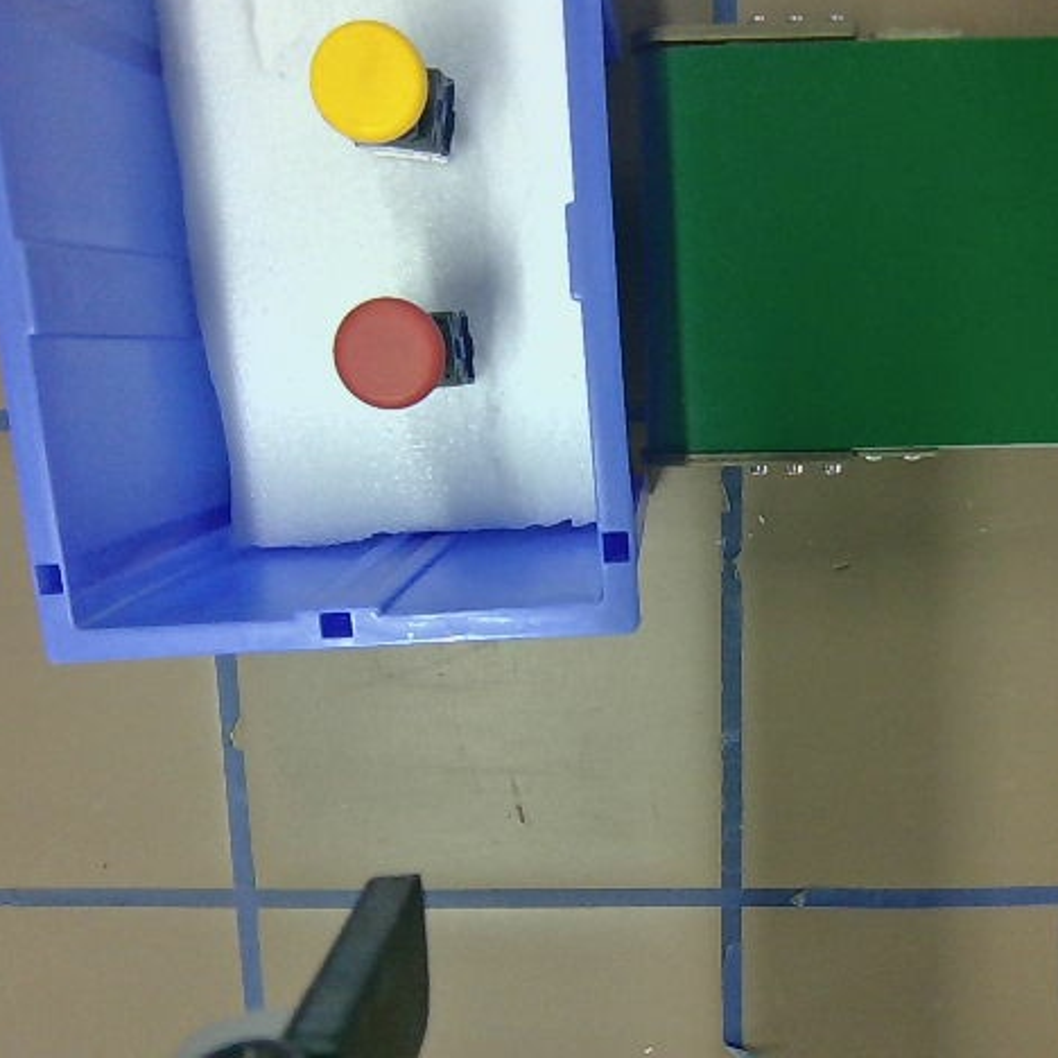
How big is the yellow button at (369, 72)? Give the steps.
Real size: about 3.8 cm
Opposite edges: (369, 21), (369, 141)
Size in the image = 141 - 21 = 120 px
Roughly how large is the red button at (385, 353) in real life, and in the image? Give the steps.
Real size: about 3.8 cm
Opposite edges: (335, 353), (446, 353)
Size in the image = 446 - 335 = 111 px
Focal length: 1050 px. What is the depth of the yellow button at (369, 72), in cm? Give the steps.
Distance from the camera = focal length * real size / size in the image = 1050 * 3.8 / 120 = 33.2 cm
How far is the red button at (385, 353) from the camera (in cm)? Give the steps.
Distance from the camera = focal length * real size / size in the image = 1050 * 3.8 / 111 = 35.9 cm
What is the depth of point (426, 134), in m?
0.389
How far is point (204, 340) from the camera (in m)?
0.440
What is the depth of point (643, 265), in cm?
40.8
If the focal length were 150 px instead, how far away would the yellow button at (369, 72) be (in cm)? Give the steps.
Distance from the camera = focal length * real size / size in the image = 150 * 3.8 / 120 = 4.8 cm
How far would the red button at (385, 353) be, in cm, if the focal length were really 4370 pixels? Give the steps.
Distance from the camera = focal length * real size / size in the image = 4370 * 3.8 / 111 = 149.6 cm
